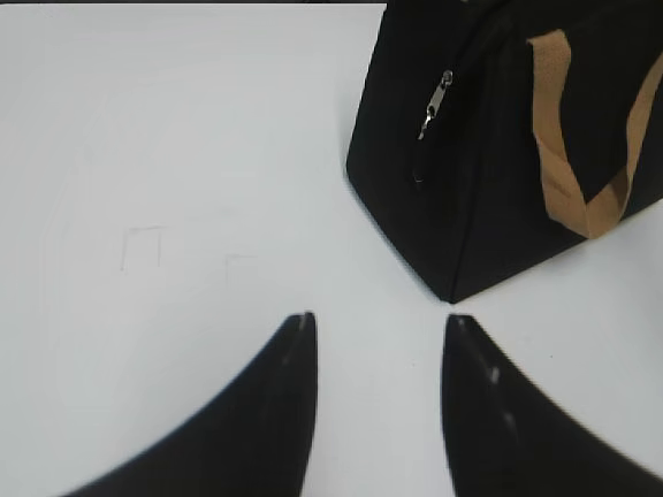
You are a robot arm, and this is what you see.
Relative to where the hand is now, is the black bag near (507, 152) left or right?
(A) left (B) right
(B) right

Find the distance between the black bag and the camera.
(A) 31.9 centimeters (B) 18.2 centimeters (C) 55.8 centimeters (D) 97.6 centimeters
(A) 31.9 centimeters

